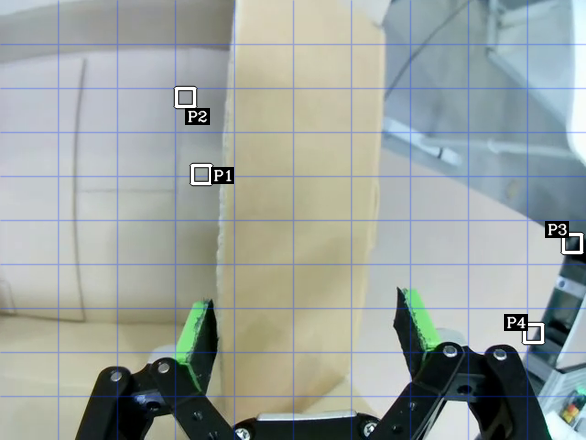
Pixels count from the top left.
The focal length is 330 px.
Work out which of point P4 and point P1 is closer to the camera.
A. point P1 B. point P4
A. point P1
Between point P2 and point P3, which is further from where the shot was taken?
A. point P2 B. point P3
B. point P3
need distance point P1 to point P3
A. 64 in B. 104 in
B. 104 in
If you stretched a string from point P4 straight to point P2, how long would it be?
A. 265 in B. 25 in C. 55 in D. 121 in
B. 25 in
